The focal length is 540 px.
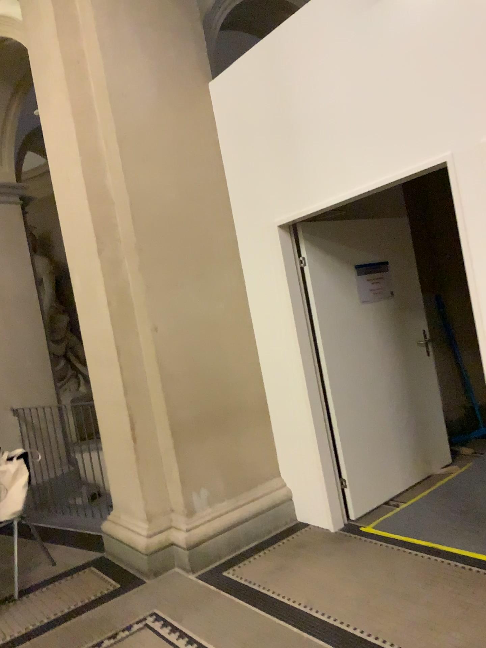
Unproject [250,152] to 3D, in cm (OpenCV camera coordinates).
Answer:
(6, -109, 355)

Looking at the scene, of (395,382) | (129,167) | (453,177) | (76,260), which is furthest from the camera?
(395,382)

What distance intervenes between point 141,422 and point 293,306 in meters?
1.23

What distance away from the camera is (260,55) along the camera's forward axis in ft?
11.0

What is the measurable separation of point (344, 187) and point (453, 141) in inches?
26.6

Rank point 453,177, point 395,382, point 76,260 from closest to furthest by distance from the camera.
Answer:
point 453,177, point 76,260, point 395,382

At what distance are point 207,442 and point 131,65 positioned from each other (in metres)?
2.51

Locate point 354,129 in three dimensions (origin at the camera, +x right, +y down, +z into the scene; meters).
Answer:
(0.60, -1.00, 2.88)

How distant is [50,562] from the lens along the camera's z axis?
3.66m

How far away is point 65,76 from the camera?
3.48 metres

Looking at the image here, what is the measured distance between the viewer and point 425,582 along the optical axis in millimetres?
2631

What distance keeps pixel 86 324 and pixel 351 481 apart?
6.86 feet

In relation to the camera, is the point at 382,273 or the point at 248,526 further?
the point at 382,273

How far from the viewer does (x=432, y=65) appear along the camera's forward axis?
98.1 inches

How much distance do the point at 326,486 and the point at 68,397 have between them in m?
2.41

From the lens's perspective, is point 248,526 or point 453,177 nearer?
point 453,177

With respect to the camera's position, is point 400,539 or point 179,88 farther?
point 179,88

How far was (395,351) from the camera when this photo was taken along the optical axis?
13.6 feet

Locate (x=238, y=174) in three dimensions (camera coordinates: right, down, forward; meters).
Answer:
(-0.03, -0.97, 3.68)

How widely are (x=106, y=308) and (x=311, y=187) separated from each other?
1480mm

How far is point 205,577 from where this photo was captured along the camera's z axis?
10.0 feet

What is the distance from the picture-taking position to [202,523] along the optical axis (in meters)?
3.37

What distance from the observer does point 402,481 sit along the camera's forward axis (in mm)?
3986
